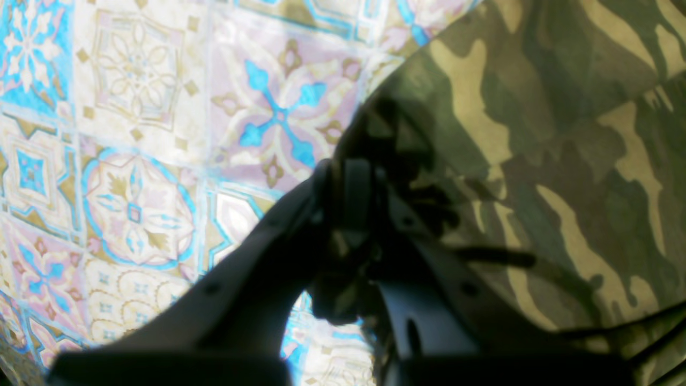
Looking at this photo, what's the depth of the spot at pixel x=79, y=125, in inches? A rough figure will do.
7 in

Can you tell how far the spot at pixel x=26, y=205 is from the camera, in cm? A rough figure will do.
21 cm

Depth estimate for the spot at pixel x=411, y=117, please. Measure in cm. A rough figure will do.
13 cm

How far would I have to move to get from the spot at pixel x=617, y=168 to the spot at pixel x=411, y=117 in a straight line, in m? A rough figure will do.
0.09 m

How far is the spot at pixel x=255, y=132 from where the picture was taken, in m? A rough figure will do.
0.16 m

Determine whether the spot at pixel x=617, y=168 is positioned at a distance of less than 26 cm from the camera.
yes

